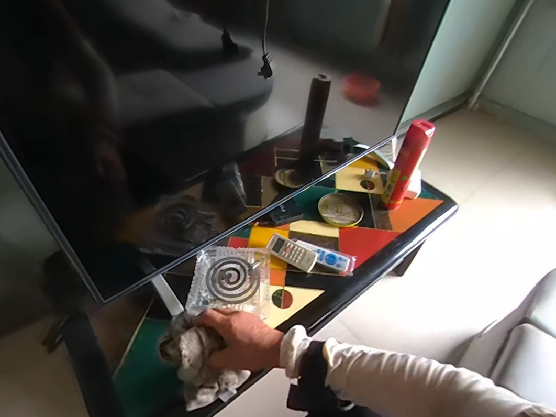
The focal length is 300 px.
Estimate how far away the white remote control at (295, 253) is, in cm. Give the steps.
Edges: (268, 241), (315, 264)
Real span across the line of sight ~ 13.4 cm
Span in pixels = sqrt((315 - 268)**2 + (264 - 241)**2) = 52 px
Depth = focal length * real span / span in pixels = 300 * 13.4 / 52 = 77.3 cm
